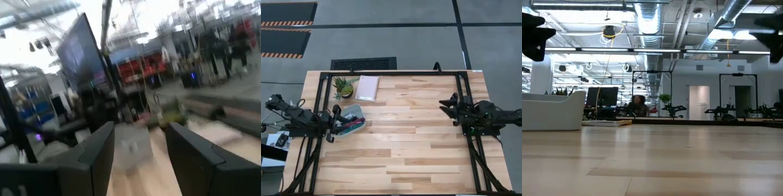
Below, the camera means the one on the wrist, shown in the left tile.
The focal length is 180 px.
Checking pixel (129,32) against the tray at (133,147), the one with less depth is the tray at (133,147).
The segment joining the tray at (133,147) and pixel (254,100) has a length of 11.9 feet.
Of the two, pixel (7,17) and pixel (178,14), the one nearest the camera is pixel (7,17).
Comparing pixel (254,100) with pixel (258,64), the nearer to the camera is pixel (254,100).
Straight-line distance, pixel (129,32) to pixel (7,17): 10.1 feet.
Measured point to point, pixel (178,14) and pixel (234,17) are 4.9 feet apart.
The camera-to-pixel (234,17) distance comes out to 16.1 feet.
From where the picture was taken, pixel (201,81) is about 17.8 feet away.
